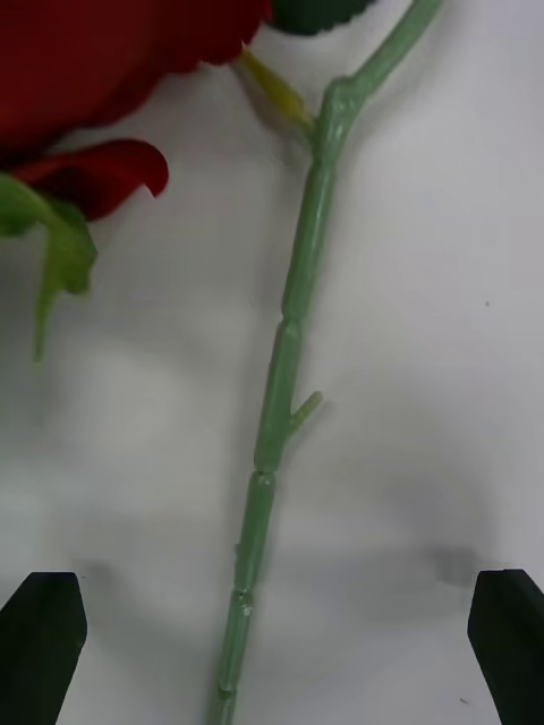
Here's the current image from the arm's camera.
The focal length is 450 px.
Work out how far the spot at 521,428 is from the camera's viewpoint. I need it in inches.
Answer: Looking through the camera, the spot at 521,428 is about 3.8 inches away.
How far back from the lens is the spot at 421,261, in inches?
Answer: The image puts the spot at 421,261 at a depth of 3.5 inches.
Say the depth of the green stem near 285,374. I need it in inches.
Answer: The green stem near 285,374 lies at roughly 3.7 inches from the camera.
